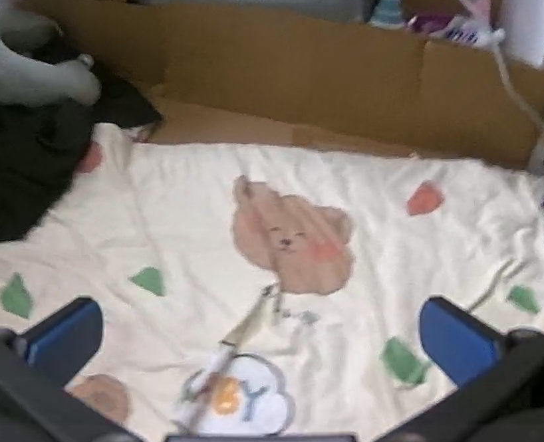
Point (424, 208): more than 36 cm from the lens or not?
yes
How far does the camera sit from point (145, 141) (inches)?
About 36.3 in.
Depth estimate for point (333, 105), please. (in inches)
36.4 in, roughly.
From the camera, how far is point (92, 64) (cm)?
96.3 cm, roughly.
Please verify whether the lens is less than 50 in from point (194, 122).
yes
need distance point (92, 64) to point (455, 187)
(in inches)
roughly 30.2 in
